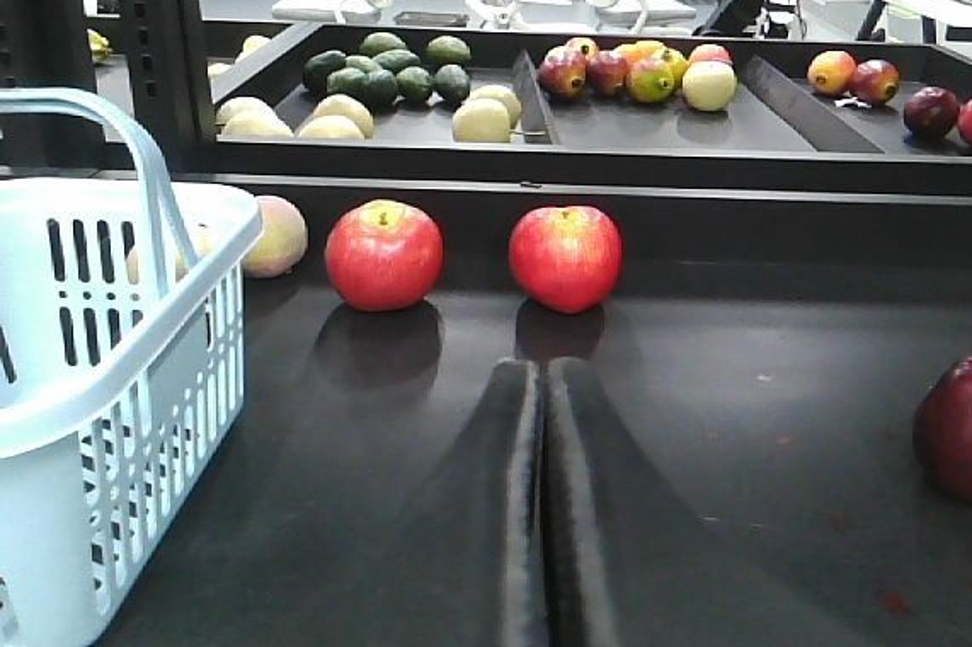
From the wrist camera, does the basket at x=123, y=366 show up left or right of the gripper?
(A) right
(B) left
(B) left

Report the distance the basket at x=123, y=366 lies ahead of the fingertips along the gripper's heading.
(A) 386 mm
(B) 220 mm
(B) 220 mm

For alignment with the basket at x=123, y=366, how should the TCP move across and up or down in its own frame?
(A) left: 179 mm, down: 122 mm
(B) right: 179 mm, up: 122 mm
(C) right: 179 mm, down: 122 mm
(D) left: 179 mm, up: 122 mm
(A) left: 179 mm, down: 122 mm

